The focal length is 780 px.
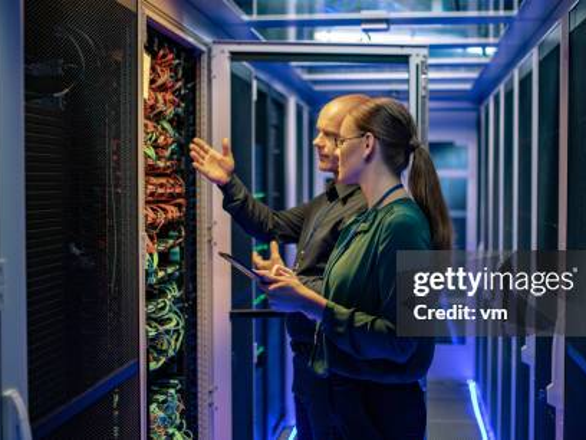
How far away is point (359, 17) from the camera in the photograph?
3325 millimetres

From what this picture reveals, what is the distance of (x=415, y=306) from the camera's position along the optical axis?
1.72m

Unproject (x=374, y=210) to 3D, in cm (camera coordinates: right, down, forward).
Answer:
(19, -2, 179)

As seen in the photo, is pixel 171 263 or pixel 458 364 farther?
pixel 458 364

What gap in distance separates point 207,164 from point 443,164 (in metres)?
5.58

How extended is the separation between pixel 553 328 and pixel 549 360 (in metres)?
0.23

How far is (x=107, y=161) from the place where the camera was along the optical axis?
1939 millimetres

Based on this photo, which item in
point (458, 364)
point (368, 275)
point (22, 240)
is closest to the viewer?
point (22, 240)

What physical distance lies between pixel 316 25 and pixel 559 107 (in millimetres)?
1243

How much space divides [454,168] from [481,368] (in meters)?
2.44

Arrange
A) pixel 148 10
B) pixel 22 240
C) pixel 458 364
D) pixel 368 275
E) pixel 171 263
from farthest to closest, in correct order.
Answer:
pixel 458 364
pixel 171 263
pixel 148 10
pixel 368 275
pixel 22 240

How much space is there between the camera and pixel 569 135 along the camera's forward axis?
96.5 inches

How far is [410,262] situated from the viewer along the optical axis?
1.71 meters

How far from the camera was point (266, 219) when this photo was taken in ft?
8.61

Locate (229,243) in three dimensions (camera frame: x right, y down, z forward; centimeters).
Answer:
(-25, 9, 309)

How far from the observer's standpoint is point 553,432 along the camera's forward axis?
2.63 m

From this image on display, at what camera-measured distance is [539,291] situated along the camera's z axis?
2786 millimetres

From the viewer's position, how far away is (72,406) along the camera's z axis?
1738mm

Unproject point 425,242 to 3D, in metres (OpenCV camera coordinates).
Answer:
(0.30, 0.05, 1.74)

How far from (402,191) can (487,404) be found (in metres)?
4.09

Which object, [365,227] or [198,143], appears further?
[198,143]

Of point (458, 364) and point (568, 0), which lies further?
point (458, 364)

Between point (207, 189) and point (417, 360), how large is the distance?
4.81 ft
